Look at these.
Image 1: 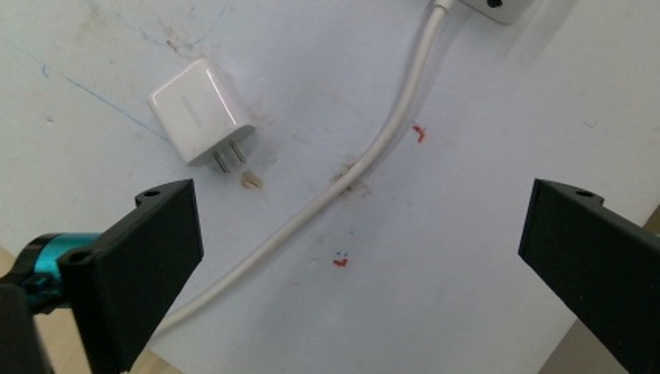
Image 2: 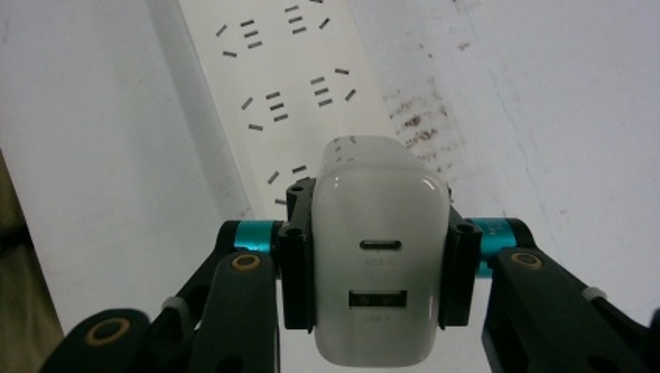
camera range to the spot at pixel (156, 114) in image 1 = 202 mm
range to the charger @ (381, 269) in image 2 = 77 mm
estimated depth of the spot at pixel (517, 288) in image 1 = 213 mm
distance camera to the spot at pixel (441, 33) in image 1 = 210 mm
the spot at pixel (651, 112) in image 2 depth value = 221 mm
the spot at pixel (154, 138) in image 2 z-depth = 204 mm
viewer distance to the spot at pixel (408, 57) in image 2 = 215 mm
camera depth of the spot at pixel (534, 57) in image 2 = 219 mm
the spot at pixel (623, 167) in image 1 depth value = 205 mm
